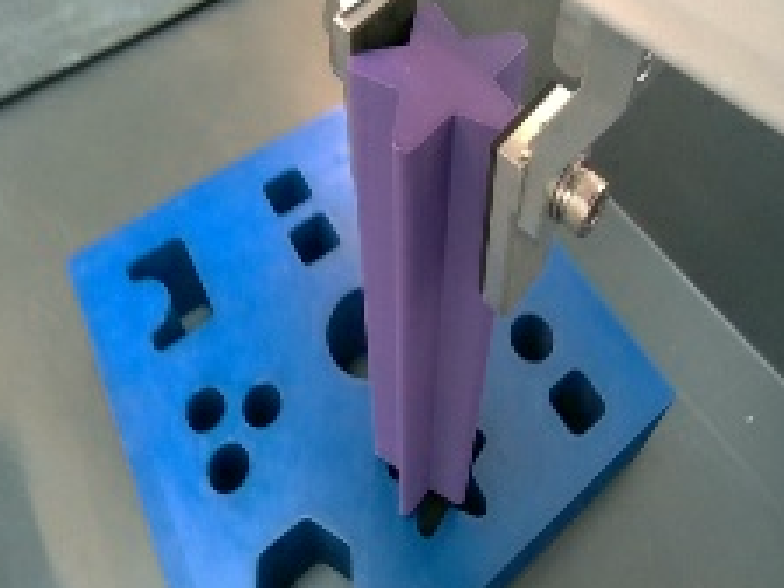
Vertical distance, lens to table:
27.9cm
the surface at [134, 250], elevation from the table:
4.8cm
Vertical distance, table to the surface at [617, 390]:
4.8cm
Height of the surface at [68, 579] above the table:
0.0cm
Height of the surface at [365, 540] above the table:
4.9cm
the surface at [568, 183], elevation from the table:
20.1cm
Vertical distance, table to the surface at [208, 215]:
4.9cm
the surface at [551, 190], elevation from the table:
19.9cm
